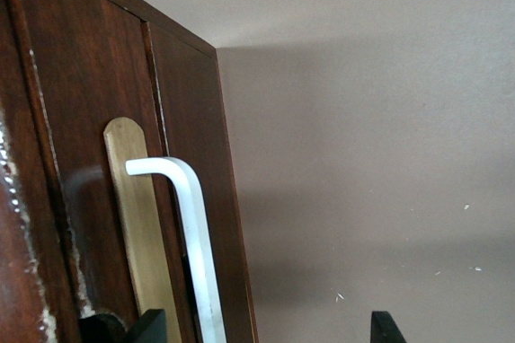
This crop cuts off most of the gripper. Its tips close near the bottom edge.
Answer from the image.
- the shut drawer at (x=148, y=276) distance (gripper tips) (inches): 3
